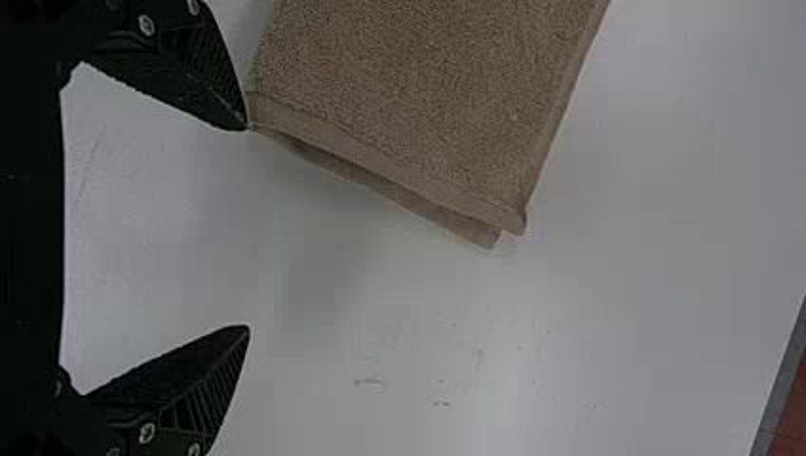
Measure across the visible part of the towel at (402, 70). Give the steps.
Real span ≈ 17.0 cm
Edges: (270, 22), (557, 128)
Span in pixels = √((557 − 270)² + (128 − 22)²) = 306 px
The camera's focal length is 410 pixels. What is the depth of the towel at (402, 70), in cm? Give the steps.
Distance = focal length × real span / span in pixels = 410 × 17.0 / 306 = 22.8 cm
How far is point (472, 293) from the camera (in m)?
0.250
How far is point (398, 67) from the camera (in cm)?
21.9
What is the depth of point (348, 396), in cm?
23.5
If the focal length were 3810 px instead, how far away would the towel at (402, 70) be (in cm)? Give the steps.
Distance = focal length × real span / span in pixels = 3810 × 17.0 / 306 = 211.7 cm
